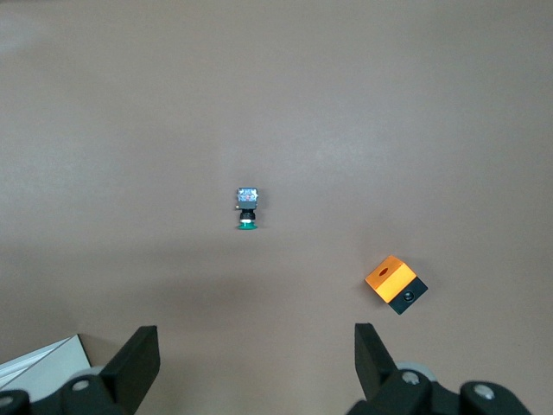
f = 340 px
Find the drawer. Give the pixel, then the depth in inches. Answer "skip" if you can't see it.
skip
